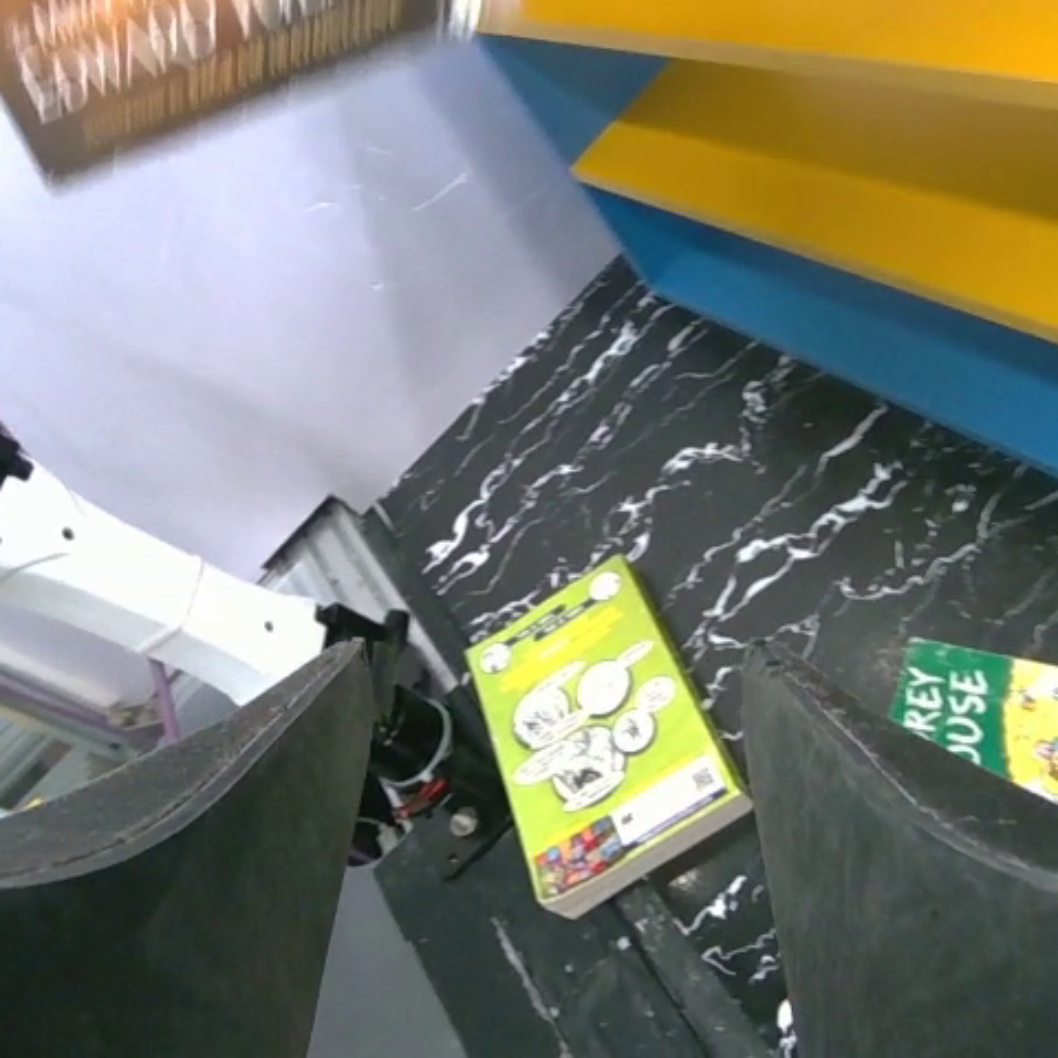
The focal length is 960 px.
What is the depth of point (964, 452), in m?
0.576
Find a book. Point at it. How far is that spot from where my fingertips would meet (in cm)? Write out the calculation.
Where the fingertips would meet: at (515, 652), depth ≈ 14.9 cm
Book: at (624, 792), depth ≈ 55.3 cm
Forward = object depth - fingertip depth = 55.3 - 14.9 = 40.4 cm
Right of the fingertips ≈ 4.2 cm
Down from the fingertips ≈ 12.9 cm
Distance = √(forward² + right² + down²) = √(40.4² + 4.2² + 12.9²) = 42.6 cm
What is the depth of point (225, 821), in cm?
8.3
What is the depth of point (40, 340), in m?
0.727
